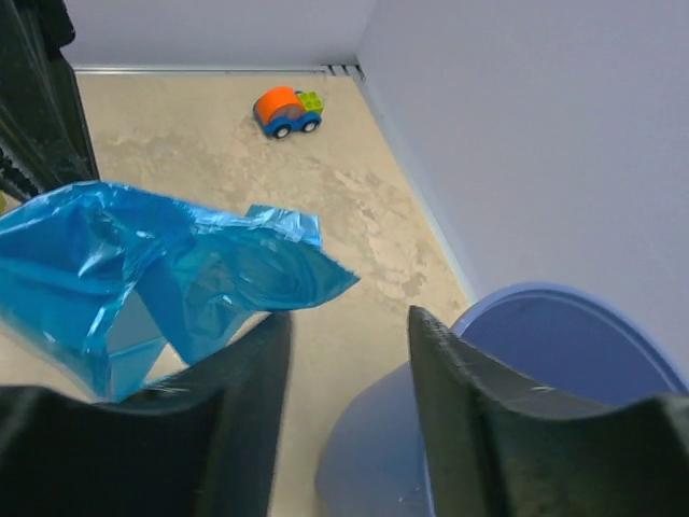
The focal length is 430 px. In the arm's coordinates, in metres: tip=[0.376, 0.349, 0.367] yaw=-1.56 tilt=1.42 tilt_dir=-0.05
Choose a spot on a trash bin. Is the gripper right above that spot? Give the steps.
Trash bin: at (551, 331)
Where the gripper would land: (220, 444)
Error right in the picture ≈ 0.225 m
Error up in the picture ≈ 0.070 m
Picture right, in the arm's axes = (cos(yaw), sin(yaw)) = (cos(-1.56), sin(-1.56)) = (0.011, -1.000)
Picture up, in the arm's axes = (-sin(yaw), cos(yaw)) = (1.000, 0.011)
Move = error right × picture right + error up × picture up = 0.225 × (0.011, -1.000) + 0.070 × (1.000, 0.011) = (0.072, -0.224) m
Goal = tip + move = (0.376, 0.349) + (0.072, -0.224) = (0.448, 0.125) m
Length of the move = √(0.072² + (-0.224)²) = 0.235 m
Lined up (within 0.02 m)? 0.235 ≥ 0.02, so no
